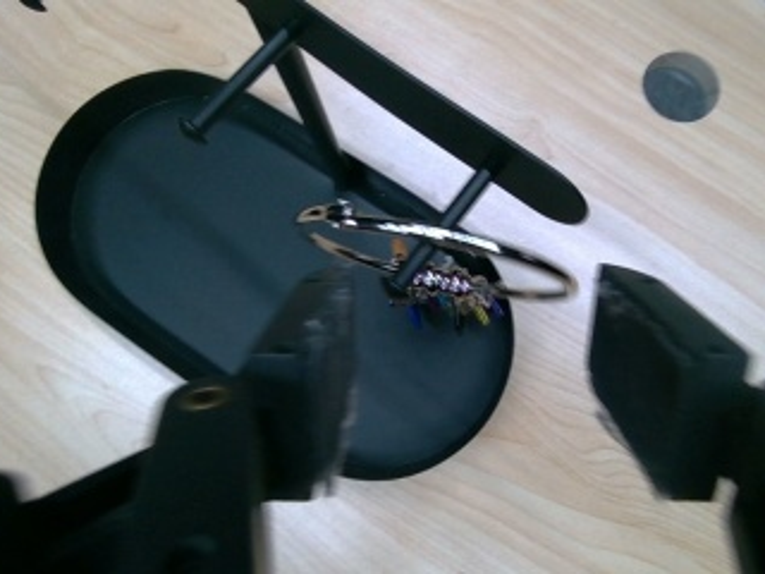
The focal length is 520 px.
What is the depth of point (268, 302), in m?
0.315
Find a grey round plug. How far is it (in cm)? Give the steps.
Pixel: (677, 82)
Opposite edges: (644, 86), (718, 86)
Apparent size = 718 - 644 = 74 px
Real size ≈ 4.9 cm
Depth = focal length × real size / apparent size = 520 × 4.9 / 74 = 34.4 cm
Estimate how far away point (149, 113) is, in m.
0.327
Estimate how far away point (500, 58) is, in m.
0.343
